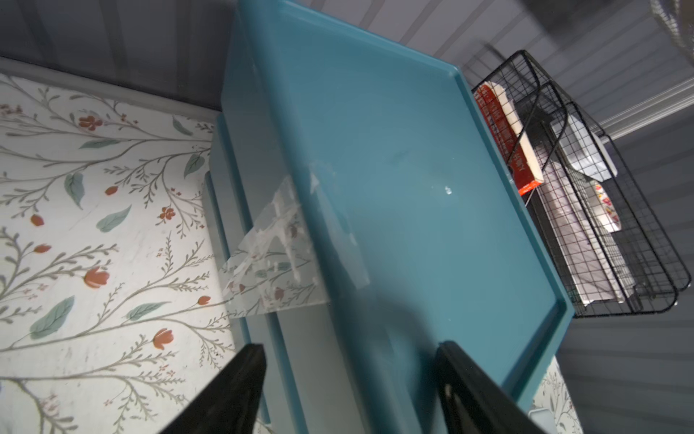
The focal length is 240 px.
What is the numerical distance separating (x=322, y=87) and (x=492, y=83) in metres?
0.304

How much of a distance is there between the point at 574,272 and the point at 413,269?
0.443 metres

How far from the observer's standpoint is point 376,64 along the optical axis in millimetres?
143

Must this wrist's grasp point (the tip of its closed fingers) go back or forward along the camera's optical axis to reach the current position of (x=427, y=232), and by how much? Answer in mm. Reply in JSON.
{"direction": "forward", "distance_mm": 21}

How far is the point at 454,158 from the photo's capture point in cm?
15.5

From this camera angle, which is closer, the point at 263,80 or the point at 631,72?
the point at 263,80

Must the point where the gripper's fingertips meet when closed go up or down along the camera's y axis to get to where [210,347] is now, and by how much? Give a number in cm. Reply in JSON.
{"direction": "down", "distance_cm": 6.8}

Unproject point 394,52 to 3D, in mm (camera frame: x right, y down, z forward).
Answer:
(32, -103, 163)

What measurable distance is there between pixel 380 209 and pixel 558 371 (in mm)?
746

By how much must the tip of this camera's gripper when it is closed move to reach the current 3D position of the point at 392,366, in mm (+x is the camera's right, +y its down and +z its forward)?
(14, -8, -21)

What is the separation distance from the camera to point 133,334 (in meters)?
0.209

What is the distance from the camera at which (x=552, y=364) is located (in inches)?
21.99

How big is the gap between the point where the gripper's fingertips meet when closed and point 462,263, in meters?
0.071

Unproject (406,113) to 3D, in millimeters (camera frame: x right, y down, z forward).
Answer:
(35, -56, 142)

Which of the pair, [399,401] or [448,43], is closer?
[399,401]

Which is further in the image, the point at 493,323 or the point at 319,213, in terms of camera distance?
the point at 493,323

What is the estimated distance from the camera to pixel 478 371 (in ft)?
0.250

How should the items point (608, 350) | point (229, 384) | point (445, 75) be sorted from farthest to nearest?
point (608, 350), point (445, 75), point (229, 384)

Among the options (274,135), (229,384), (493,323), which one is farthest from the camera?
(493,323)

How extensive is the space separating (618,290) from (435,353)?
1.457 ft

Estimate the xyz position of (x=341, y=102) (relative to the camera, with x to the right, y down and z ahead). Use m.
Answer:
(-0.002, -0.050, 0.114)

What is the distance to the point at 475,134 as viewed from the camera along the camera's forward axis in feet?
0.600

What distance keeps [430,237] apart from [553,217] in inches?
16.58

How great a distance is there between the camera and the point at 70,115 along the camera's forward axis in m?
0.234

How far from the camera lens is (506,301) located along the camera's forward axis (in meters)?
0.136

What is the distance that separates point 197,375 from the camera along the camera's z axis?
0.730 feet

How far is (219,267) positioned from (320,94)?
20.3 cm
